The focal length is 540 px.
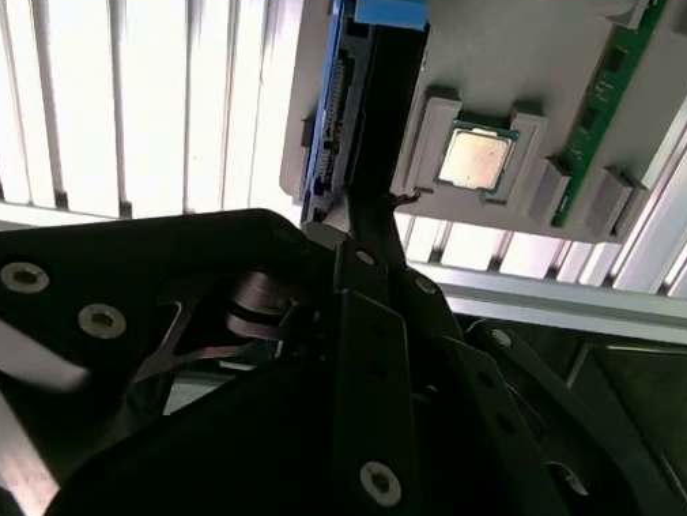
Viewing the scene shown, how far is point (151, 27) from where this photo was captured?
27.2cm

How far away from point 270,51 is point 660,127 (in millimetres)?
214

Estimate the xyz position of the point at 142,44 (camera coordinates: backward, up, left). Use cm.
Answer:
(-27.6, 11.2, 10.5)

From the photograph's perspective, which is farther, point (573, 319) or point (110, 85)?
point (573, 319)

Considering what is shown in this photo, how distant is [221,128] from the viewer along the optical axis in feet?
0.992

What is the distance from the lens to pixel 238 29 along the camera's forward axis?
0.273 metres

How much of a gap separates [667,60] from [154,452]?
0.309 m

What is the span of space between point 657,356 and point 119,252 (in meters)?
1.509

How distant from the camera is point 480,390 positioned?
3.52 inches

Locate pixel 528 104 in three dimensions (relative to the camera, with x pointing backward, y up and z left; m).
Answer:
(-0.289, 0.081, -0.098)

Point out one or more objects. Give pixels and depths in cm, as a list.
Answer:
- processor chip (475, 158): 29.2 cm
- green memory stick (629, 59): 25.7 cm

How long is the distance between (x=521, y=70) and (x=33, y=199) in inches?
11.58

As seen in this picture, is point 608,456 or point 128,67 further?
point 128,67

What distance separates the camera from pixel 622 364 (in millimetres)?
1330

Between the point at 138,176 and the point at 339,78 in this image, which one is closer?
the point at 339,78

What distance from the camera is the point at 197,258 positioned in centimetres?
9.4

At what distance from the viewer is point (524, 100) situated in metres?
0.287

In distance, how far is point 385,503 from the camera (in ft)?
0.205
